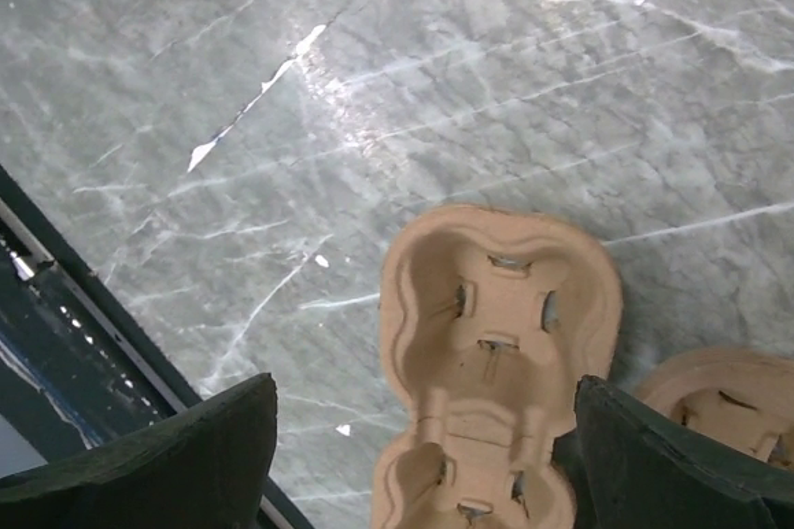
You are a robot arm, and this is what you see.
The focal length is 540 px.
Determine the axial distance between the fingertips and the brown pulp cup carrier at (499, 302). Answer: Looks like 104 mm.
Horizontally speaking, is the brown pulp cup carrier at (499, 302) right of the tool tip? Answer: yes
